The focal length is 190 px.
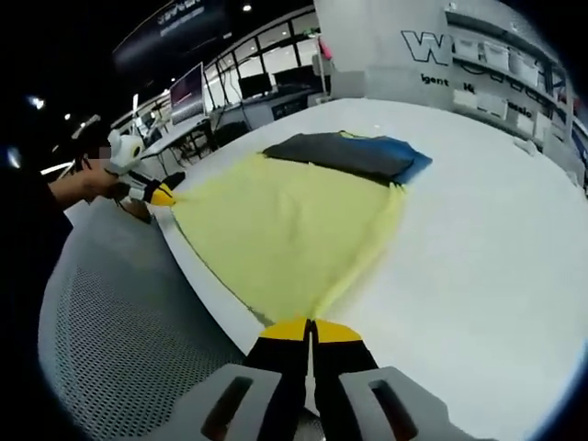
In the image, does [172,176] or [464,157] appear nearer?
[464,157]

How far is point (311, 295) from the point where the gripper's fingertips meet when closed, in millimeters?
47

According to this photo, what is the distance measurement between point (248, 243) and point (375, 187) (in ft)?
0.646

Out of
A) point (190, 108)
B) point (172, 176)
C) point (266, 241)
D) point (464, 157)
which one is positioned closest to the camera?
point (266, 241)

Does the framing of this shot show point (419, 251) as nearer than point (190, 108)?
Yes

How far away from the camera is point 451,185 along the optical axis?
0.819ft

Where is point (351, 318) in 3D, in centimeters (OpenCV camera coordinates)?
(4.0, 7.7, 15.2)

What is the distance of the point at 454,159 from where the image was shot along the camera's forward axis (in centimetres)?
30.8

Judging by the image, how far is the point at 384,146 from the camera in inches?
14.03

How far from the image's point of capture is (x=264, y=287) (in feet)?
0.626

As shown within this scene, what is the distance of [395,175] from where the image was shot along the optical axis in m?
0.271

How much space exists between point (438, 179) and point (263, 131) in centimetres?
61.4

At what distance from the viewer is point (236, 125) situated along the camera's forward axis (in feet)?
7.303

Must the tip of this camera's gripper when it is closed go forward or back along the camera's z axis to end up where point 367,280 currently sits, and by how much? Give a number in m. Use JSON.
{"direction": "forward", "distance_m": 0.047}

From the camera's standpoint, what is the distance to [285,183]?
326 millimetres

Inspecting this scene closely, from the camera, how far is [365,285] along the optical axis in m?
0.172

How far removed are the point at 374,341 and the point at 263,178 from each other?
32.2 centimetres

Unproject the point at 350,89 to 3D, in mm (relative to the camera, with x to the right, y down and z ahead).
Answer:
(580, -1773, 1940)

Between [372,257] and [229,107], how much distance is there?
308.2cm

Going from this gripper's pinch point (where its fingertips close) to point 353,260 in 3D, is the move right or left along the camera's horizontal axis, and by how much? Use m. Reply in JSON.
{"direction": "right", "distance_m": 0.038}

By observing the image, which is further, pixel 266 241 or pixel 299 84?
pixel 299 84

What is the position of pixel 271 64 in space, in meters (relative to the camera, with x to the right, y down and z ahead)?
(-0.720, -3.587, 3.038)

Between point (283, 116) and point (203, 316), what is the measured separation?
2410 mm

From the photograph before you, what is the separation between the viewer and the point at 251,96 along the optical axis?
2384 mm

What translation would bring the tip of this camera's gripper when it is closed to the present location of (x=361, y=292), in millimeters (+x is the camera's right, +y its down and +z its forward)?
(41, 3, 40)

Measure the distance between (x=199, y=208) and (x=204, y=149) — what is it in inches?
169.75

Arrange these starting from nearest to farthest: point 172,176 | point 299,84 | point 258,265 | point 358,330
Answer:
point 358,330 → point 258,265 → point 172,176 → point 299,84
